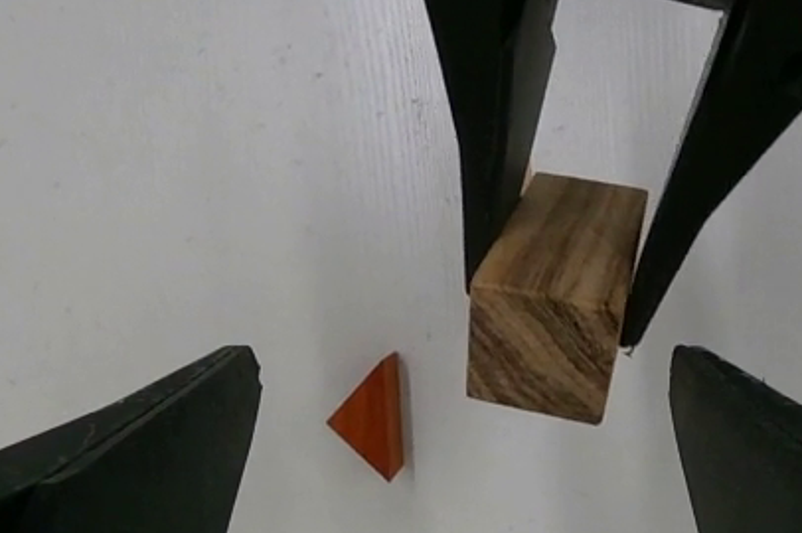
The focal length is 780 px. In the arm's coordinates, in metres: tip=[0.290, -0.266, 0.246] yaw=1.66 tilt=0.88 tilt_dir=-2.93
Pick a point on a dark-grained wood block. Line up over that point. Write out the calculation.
Dark-grained wood block: pixel (554, 279)
Going straight down, the gripper lands at: (465, 360)
Error right in the picture ≈ 0.019 m
Error up in the picture ≈ 0.016 m
Picture right, in the arm's axes = (cos(yaw), sin(yaw)) = (cos(1.66), sin(1.66)) = (-0.089, 0.996)
Picture up, in the arm's axes = (-sin(yaw), cos(yaw)) = (-0.996, -0.089)
Move = error right × picture right + error up × picture up = 0.019 × (-0.089, 0.996) + 0.016 × (-0.996, -0.089) = (-0.018, 0.018) m
New position = tip + move = (0.290, -0.266) + (-0.018, 0.018) = (0.272, -0.248) m
Distance to move = √((-0.018)² + 0.018²) = 0.025 m
Lined up before the move (within 0.02 m)? 0.025 ≥ 0.02, so no
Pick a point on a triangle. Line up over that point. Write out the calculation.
Triangle: pixel (370, 417)
Going straight down, the gripper lands at: (465, 360)
Error right in the picture ≈ -0.081 m
Error up in the picture ≈ -0.051 m
Picture right, in the arm's axes = (cos(yaw), sin(yaw)) = (cos(1.66), sin(1.66)) = (-0.089, 0.996)
Picture up, in the arm's axes = (-sin(yaw), cos(yaw)) = (-0.996, -0.089)
Move = error right × picture right + error up × picture up = -0.081 × (-0.089, 0.996) + (-0.051) × (-0.996, -0.089) = (0.058, -0.076) m
New position = tip + move = (0.290, -0.266) + (0.058, -0.076) = (0.348, -0.342) m
Distance to move = √(0.058² + (-0.076)²) = 0.096 m
Lined up before the move (within 0.02 m)? 0.096 ≥ 0.02, so no
